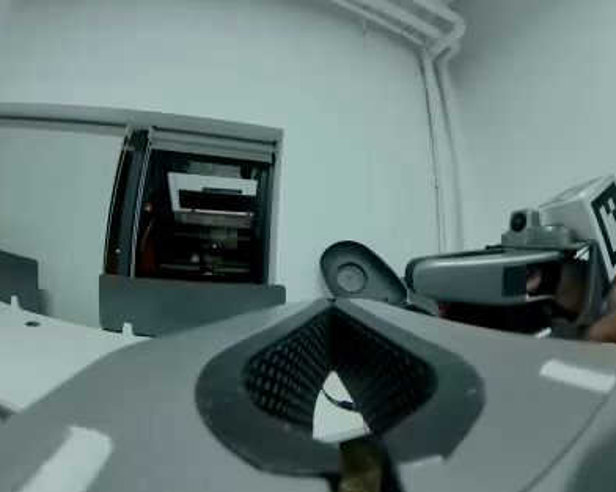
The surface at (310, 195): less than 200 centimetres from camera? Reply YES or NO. YES
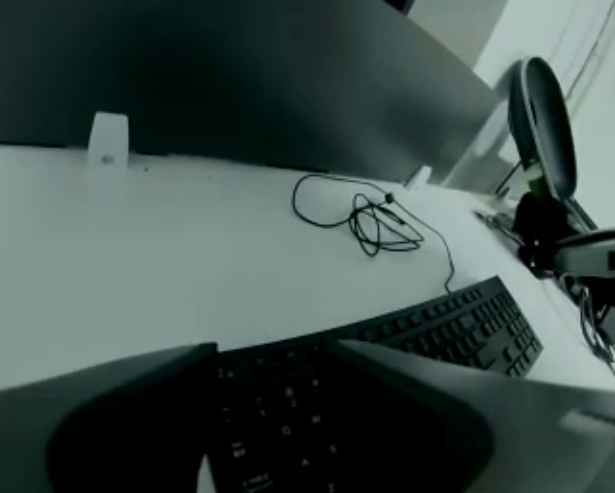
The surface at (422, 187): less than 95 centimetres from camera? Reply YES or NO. YES
